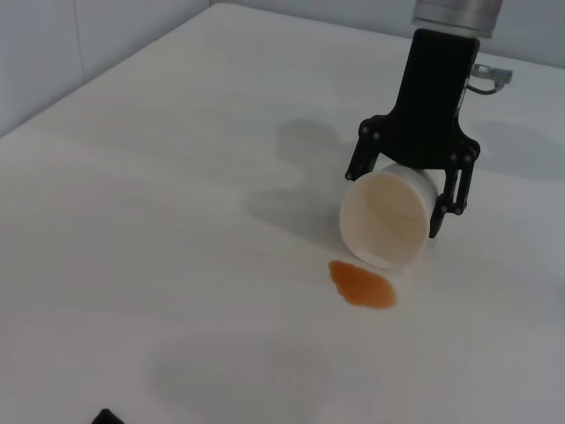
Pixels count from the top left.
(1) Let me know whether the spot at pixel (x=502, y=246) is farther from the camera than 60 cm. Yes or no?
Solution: No
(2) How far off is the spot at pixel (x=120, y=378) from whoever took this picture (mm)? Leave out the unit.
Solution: 308
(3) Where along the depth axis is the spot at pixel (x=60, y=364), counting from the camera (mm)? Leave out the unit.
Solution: 311
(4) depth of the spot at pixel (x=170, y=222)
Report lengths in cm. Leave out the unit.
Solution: 42.5
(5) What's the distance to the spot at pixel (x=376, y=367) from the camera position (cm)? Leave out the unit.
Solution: 33.6
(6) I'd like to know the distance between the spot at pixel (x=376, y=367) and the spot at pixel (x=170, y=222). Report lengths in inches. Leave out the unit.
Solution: 7.6
